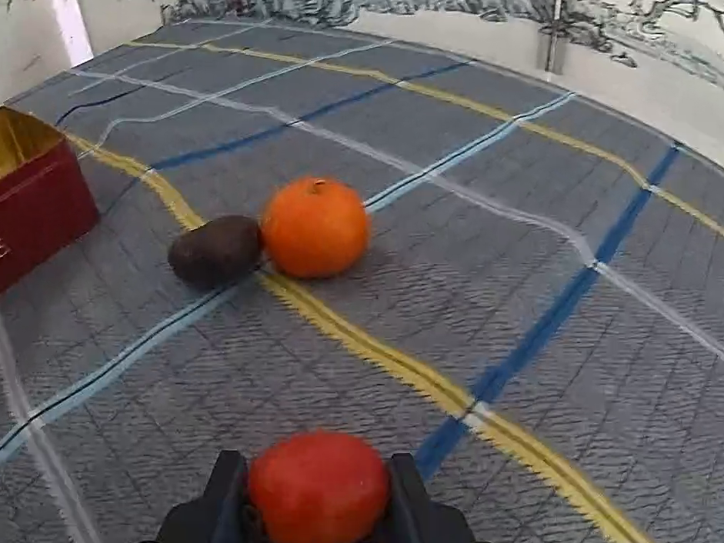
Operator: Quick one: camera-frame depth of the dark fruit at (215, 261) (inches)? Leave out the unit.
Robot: 6.7
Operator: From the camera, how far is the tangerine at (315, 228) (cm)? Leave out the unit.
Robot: 16.7
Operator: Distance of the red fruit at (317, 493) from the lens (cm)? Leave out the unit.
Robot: 10.1
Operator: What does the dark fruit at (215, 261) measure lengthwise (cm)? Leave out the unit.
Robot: 3.8
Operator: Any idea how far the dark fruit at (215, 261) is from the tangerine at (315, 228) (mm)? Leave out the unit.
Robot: 38
